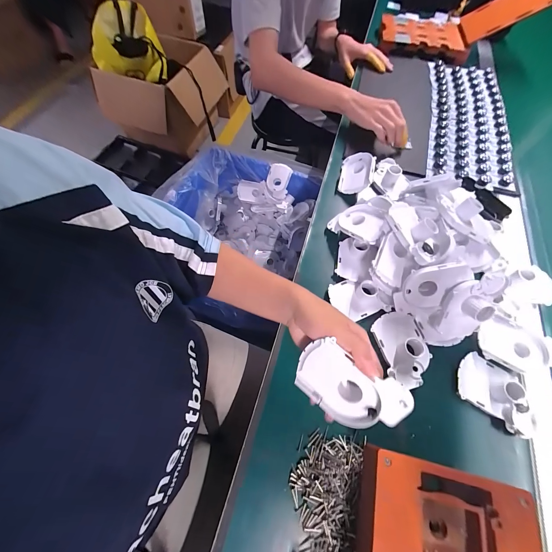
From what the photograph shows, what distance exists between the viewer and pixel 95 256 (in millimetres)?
197

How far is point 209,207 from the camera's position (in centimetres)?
78.2

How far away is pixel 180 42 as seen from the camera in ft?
3.99

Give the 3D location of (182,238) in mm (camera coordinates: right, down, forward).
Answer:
(-118, -48, 325)

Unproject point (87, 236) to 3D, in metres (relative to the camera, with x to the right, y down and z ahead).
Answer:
(-0.140, -0.030, 0.190)

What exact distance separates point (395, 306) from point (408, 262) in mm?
68

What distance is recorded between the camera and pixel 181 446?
11.44 inches

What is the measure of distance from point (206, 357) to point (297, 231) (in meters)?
0.44

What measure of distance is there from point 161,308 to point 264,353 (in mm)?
324

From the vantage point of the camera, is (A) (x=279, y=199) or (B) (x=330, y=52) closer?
(A) (x=279, y=199)

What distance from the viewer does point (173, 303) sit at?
0.29 m

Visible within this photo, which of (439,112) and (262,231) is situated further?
(262,231)

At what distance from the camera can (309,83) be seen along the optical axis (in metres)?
0.55

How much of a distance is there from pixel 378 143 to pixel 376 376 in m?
0.53

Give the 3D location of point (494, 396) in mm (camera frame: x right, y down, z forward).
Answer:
(288, 159, 338)

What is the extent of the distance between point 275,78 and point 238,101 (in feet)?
3.73

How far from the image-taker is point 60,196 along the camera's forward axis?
17.3 cm

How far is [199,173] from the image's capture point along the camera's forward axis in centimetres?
72.1

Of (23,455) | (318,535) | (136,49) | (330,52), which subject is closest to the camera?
(23,455)

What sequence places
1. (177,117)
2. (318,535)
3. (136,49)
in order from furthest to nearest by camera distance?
(177,117) → (136,49) → (318,535)

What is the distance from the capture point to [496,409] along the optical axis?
1.102 feet

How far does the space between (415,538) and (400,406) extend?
12.7 centimetres

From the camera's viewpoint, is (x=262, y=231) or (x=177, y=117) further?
(x=177, y=117)
